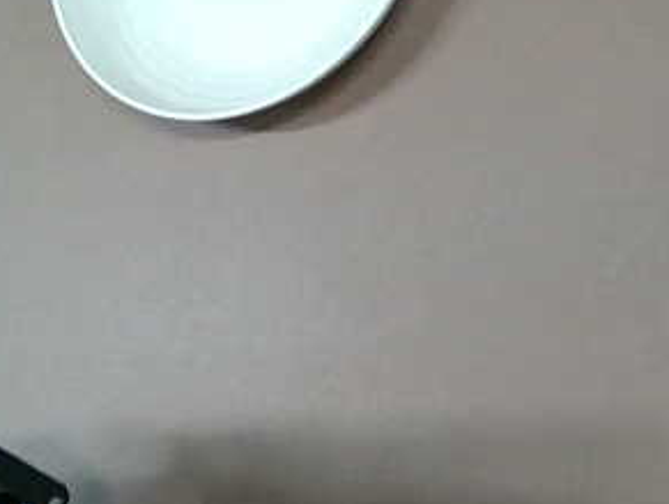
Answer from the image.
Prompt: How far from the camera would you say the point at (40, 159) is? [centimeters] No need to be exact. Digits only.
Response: 47

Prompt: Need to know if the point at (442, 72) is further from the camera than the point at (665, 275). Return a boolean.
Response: True

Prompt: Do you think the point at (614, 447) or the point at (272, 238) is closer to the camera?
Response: point at (614, 447)

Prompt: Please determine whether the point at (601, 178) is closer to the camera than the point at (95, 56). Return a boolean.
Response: True

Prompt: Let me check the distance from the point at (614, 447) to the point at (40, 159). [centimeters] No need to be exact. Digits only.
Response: 31

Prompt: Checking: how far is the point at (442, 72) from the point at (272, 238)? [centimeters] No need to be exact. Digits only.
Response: 11

